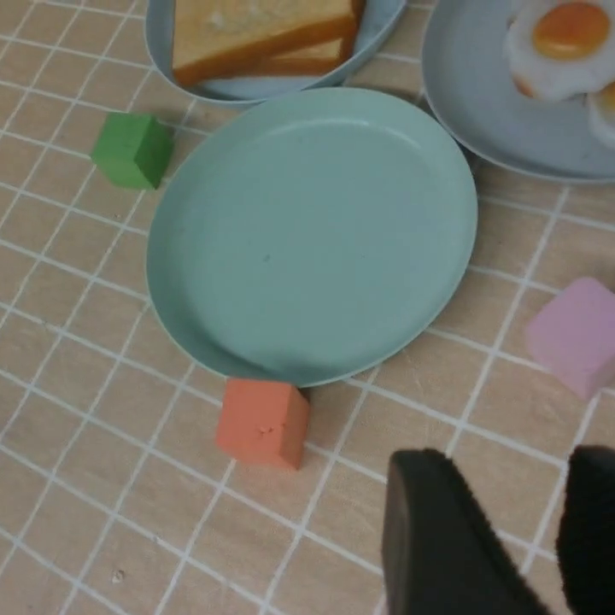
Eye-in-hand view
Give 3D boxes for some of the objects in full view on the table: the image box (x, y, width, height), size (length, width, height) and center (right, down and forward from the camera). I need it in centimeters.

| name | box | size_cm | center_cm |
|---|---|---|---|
| orange cube | [216, 378, 93, 92] | [4.0, 3.9, 3.4] | [-2.0, 6.2, 39.1] |
| green cube | [91, 112, 82, 78] | [3.8, 3.5, 3.4] | [-11.1, -10.0, 49.3] |

